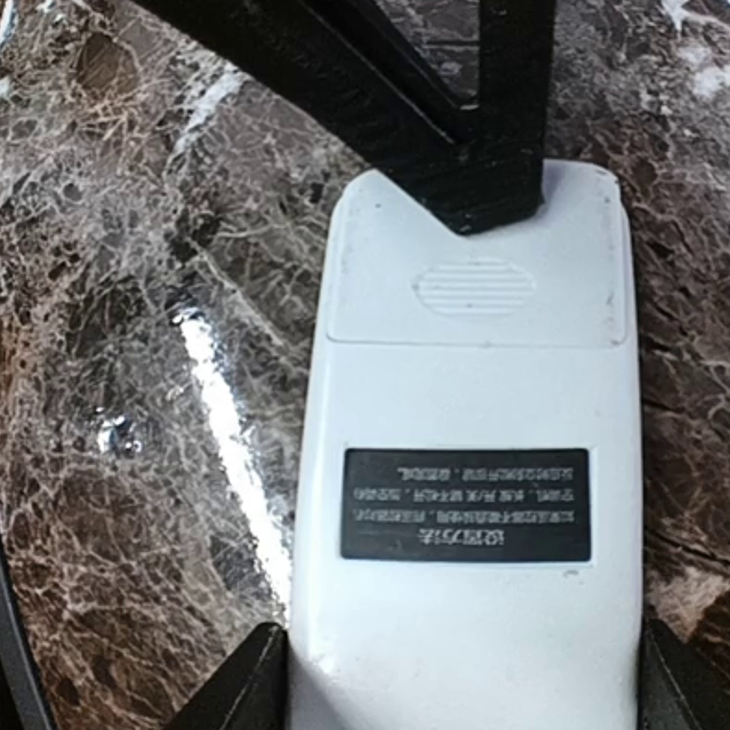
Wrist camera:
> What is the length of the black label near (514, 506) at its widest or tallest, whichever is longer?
Estimated 1.4 inches.
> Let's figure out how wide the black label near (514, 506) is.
0.6 inches, roughly.
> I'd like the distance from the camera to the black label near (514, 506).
It's 3.5 inches away.
